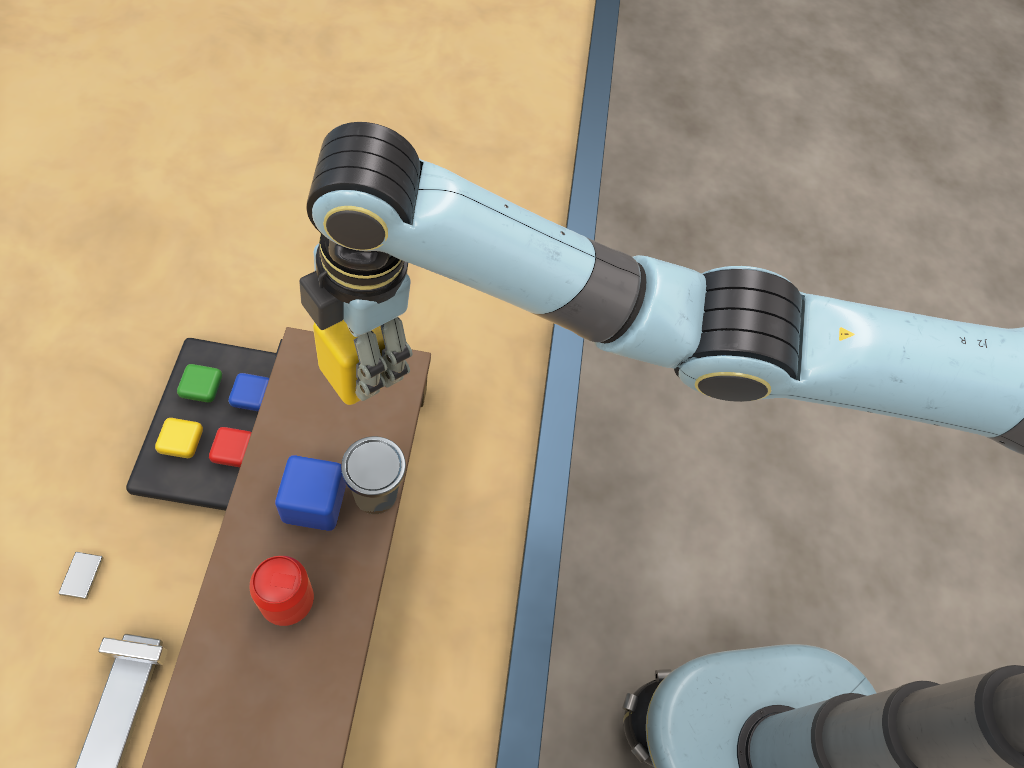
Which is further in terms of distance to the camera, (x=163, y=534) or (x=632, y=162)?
(x=632, y=162)

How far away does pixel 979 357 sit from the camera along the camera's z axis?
0.611 meters

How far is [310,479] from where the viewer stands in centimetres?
91.8

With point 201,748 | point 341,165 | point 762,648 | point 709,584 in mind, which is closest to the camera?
point 341,165

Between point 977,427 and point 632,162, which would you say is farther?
point 632,162

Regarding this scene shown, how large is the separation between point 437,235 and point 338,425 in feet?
1.786

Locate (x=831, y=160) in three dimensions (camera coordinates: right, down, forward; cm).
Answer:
(111.7, -78.1, 279.9)

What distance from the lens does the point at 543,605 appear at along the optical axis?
103.2 cm

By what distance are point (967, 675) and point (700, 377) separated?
181.5 centimetres

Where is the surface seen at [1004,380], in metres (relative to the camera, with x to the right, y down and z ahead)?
(0.374, -0.003, 0.609)

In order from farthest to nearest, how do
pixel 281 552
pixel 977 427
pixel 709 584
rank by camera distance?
pixel 709 584
pixel 281 552
pixel 977 427

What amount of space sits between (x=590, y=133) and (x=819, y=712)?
1076 mm

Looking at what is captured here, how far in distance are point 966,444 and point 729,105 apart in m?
1.405

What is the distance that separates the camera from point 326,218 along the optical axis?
517 millimetres

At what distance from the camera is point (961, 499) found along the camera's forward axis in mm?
2214

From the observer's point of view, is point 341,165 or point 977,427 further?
point 977,427

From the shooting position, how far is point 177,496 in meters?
1.035

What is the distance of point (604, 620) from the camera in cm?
193.1

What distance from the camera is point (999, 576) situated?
211.7 centimetres

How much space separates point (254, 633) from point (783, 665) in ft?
3.921

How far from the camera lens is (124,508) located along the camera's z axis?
1039 mm

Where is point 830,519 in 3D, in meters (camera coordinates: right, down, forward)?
(0.849, 0.361, 2.135)

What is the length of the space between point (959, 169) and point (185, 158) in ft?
8.729
